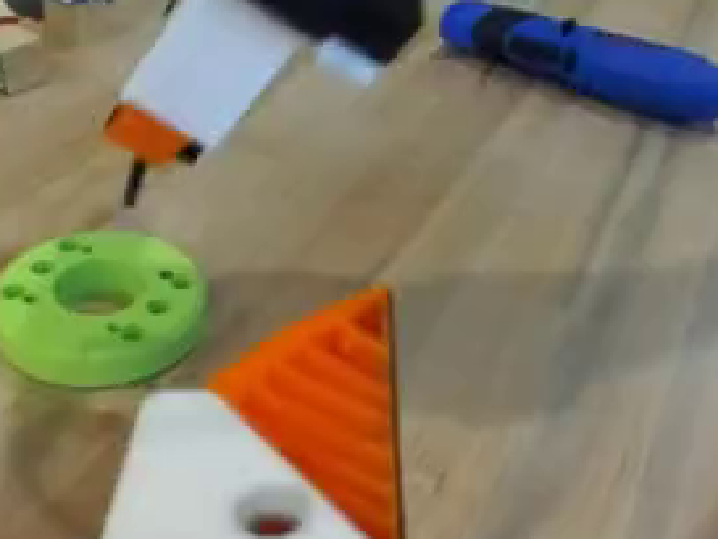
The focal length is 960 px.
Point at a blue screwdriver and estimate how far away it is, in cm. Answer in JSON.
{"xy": [590, 64], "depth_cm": 63.7}
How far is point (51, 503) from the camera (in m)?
0.341
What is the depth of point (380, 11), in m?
0.246
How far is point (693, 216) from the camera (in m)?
0.550
